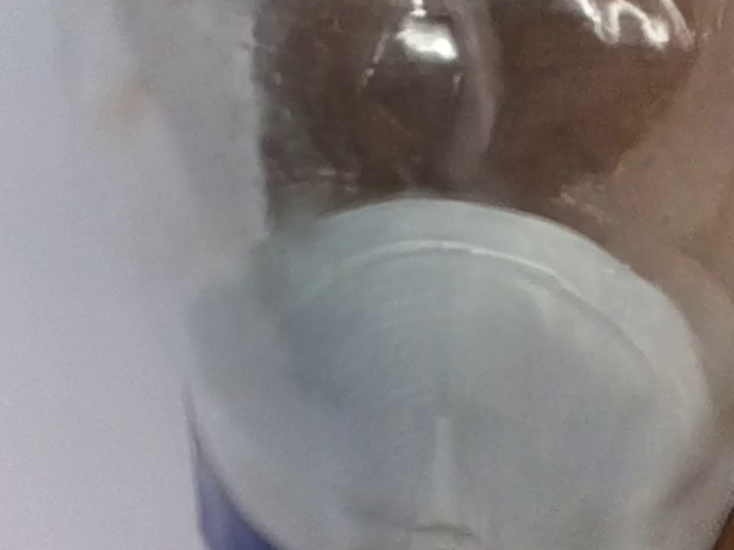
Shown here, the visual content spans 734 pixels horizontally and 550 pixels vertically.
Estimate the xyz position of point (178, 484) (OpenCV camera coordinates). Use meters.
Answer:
(-0.220, 0.237, 0.547)

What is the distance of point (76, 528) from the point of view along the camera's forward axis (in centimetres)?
45.9

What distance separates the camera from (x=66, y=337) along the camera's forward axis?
51.2cm

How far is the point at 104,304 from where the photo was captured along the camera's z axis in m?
0.547

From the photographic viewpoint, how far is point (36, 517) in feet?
1.430

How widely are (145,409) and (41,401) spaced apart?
120 millimetres

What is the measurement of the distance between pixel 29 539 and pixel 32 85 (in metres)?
0.511

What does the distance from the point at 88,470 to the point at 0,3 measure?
0.580 meters

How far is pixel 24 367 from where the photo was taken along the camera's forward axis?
0.473 m

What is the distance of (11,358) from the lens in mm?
466

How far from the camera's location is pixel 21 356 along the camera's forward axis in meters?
0.474

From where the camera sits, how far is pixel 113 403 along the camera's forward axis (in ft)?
1.732

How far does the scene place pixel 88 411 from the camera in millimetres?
507

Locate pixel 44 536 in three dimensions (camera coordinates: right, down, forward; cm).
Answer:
(-34.0, 26.6, 43.4)

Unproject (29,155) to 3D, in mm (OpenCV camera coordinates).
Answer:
(-397, -136, 522)
